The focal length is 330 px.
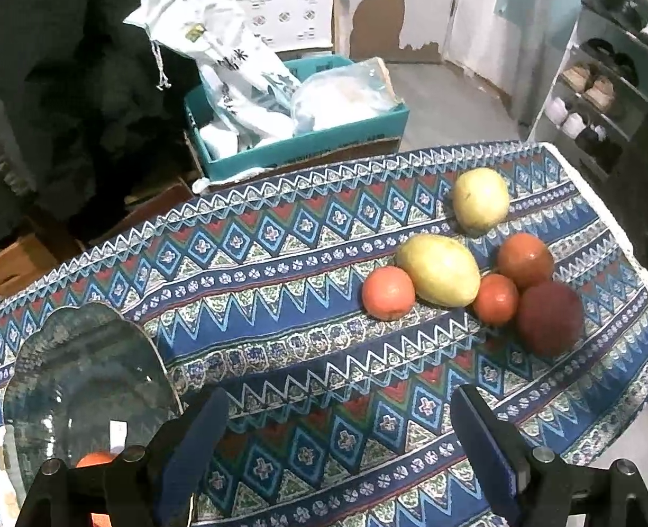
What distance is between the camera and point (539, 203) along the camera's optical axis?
0.39 metres

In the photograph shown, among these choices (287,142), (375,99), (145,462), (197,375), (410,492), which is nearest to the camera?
(145,462)

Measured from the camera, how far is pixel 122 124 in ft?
1.53

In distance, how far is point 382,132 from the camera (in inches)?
20.66

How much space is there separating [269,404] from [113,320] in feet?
0.47

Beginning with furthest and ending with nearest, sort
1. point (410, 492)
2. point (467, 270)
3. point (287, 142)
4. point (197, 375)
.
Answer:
point (287, 142)
point (467, 270)
point (197, 375)
point (410, 492)

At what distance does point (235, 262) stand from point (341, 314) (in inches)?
4.45

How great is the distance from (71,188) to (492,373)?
0.64 m

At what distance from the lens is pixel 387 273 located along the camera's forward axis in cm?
27.1

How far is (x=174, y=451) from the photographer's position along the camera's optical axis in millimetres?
68

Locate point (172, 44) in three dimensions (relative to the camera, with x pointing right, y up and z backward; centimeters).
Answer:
(-21.2, 31.1, -34.1)

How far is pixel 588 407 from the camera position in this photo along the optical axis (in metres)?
0.21

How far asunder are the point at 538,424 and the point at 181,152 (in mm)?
793

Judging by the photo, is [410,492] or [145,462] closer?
[145,462]

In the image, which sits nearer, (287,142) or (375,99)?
(287,142)

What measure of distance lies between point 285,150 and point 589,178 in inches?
45.07

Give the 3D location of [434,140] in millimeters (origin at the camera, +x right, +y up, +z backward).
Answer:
(399, 465, -1096)

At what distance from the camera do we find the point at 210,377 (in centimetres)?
23.3

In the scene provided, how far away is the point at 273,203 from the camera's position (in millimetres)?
341

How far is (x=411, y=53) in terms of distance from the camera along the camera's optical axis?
1502mm

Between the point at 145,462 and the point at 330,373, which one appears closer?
the point at 145,462

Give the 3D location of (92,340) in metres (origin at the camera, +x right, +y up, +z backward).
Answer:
(-0.207, -0.061, -0.228)

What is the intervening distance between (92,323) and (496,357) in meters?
0.37
